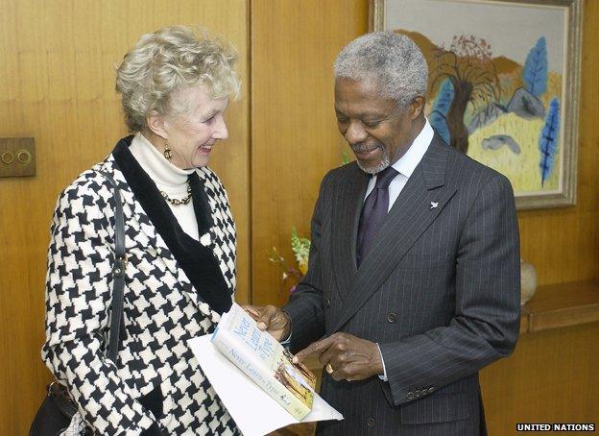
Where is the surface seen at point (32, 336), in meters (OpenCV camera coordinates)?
(-0.94, 0.42, 2.69)

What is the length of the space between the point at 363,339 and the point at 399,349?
0.33 ft

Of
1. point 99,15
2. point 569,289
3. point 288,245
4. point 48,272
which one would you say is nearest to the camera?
point 48,272

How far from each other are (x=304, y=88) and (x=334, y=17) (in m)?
0.32

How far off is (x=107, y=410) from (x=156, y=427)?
0.52 feet

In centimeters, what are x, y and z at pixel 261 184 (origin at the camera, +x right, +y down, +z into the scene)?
(-15, -13, 311)

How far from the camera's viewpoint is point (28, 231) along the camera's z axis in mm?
2637

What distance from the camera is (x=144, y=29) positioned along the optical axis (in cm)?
276

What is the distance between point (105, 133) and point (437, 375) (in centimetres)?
150

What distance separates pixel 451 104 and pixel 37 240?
188 centimetres

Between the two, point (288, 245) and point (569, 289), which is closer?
point (288, 245)

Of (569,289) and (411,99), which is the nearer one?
(411,99)

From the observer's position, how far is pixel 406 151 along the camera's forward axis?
203cm

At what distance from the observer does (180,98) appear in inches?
79.7

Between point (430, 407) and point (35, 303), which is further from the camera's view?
point (35, 303)

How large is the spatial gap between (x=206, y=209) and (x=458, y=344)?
0.78m

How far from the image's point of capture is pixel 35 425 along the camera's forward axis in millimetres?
2035

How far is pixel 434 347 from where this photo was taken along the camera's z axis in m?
1.89

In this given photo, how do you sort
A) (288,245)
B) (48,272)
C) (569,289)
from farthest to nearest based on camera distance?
(569,289) > (288,245) > (48,272)

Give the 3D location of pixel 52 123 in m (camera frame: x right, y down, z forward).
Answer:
(-0.85, -0.33, 2.64)

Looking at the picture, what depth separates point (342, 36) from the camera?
3189 millimetres

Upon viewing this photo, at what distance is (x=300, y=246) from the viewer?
3.07 metres

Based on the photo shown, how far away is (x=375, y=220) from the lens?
2.06 metres
